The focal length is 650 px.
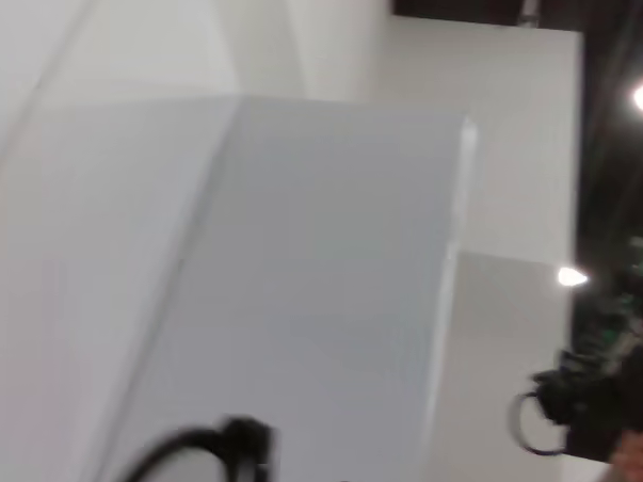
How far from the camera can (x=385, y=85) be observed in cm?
222.5

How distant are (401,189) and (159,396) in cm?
45.0

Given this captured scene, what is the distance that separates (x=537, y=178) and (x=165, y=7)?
4.887 feet

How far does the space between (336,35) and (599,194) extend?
301.5 cm

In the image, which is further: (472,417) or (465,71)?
(465,71)

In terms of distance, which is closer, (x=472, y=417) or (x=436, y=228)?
(x=436, y=228)

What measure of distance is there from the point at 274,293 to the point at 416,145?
0.320 meters

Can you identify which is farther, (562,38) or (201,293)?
(562,38)

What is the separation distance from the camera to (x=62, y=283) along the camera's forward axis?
0.698 metres

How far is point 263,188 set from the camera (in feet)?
3.269

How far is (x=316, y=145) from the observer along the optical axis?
1.026 meters

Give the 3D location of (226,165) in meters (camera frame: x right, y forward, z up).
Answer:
(-0.150, 1.022, 0.119)

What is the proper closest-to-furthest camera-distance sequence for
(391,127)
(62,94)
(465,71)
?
(62,94) < (391,127) < (465,71)

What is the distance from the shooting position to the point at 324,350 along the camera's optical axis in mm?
862

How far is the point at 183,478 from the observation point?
0.799 metres

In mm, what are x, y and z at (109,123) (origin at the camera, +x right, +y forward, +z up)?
(-242, 741, 135)

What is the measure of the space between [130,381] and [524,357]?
1.230 meters

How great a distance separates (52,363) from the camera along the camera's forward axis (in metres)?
0.703

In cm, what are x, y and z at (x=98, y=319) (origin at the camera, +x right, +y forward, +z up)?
(-26.7, 77.7, -9.4)

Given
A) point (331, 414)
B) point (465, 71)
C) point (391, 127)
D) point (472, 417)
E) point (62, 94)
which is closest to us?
point (62, 94)

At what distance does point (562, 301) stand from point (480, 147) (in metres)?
0.551

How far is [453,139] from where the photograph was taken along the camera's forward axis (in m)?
1.000

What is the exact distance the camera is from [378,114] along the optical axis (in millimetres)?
1042
